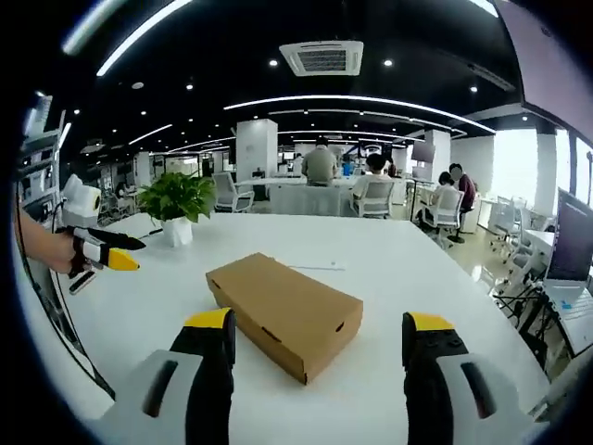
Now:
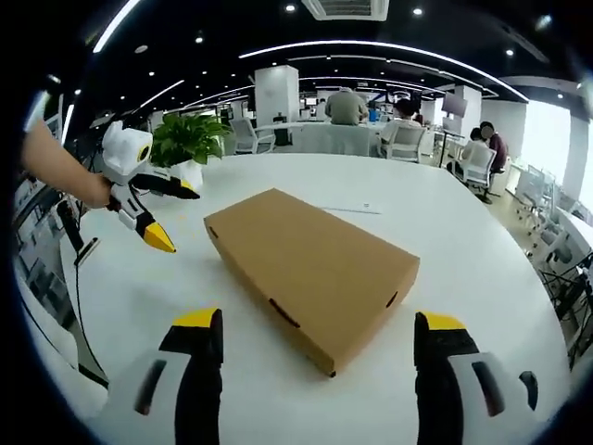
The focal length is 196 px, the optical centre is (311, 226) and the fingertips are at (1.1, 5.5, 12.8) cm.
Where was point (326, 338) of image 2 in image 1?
[296, 348]
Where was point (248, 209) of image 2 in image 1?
[241, 268]
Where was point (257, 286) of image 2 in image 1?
[252, 319]
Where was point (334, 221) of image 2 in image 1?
[304, 278]
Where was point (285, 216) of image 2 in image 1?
[269, 275]
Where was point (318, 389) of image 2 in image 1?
[296, 395]
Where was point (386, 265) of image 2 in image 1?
[338, 306]
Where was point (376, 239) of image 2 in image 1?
[332, 290]
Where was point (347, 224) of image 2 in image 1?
[313, 280]
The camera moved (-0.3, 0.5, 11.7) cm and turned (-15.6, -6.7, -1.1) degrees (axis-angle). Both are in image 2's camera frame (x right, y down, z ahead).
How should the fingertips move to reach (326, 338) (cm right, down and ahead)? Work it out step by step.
Same point in image 1: (296, 348)
Lens distortion: too large to triangulate
Depth ≈ 13.6 cm
Right of the camera ≈ 1.2 cm
Down from the camera ≈ 8.9 cm
Offset = (right, down, depth) − fingertips = (1.2, 8.9, 13.6) − (1.1, 5.5, 12.8) = (0.1, 3.4, 0.8) cm
Would closing now pinch that exact spot? no
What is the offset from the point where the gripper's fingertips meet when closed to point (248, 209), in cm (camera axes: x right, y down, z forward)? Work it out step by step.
Same point in image 1: (241, 268)
Lens distortion: too large to triangulate
Depth ≈ 31.8 cm
Right of the camera ≈ -10.6 cm
Down from the camera ≈ -2.7 cm
Offset = (right, down, depth) − fingertips = (-10.6, -2.7, 31.8) − (1.1, 5.5, 12.8) = (-11.7, -8.2, 19.0) cm
Would closing now pinch that exact spot? no
